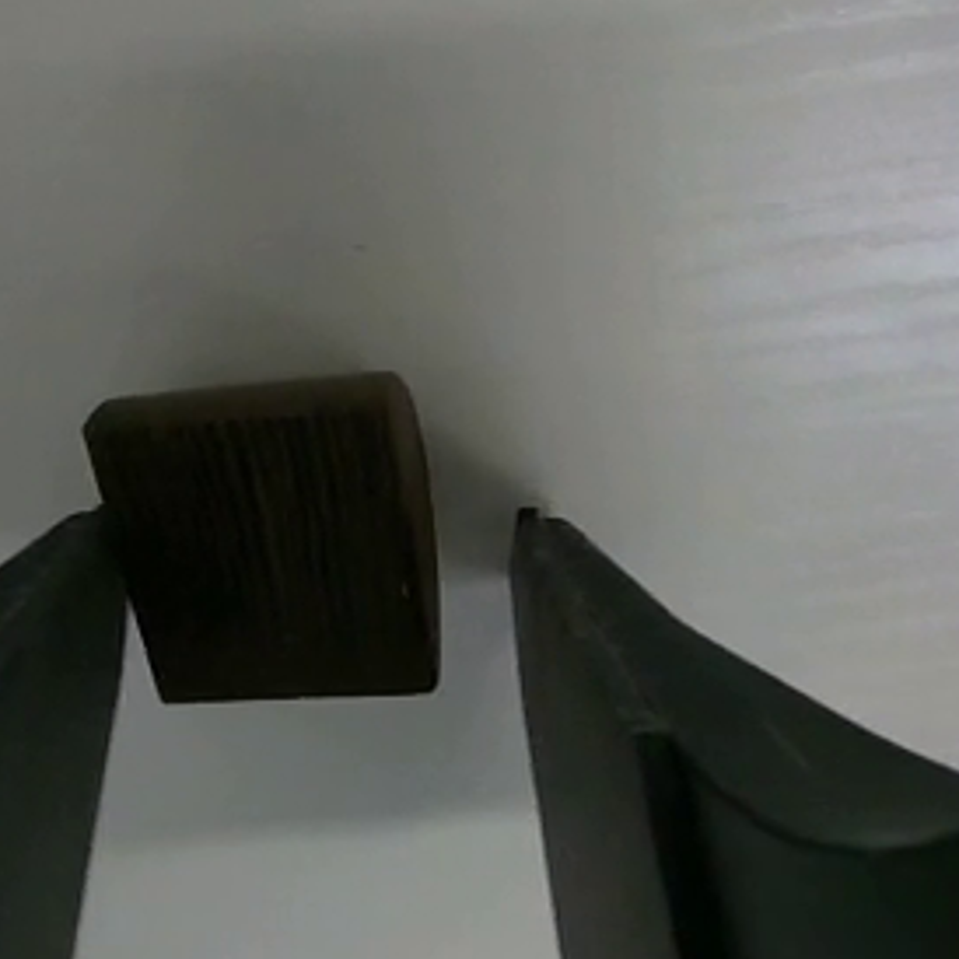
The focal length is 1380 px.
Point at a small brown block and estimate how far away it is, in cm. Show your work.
Location: (271, 509)
Opposite edges: (121, 559), (431, 530)
Size in pixels = √((431 − 121)² + (559 − 530)²) = 311 px
True size ≈ 3.0 cm
Depth = focal length × true size ÷ size in pixels = 1380 × 3.0 ÷ 311 = 13.3 cm
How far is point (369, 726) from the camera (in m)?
0.164
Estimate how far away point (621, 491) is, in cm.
14.6
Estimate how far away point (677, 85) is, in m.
0.124
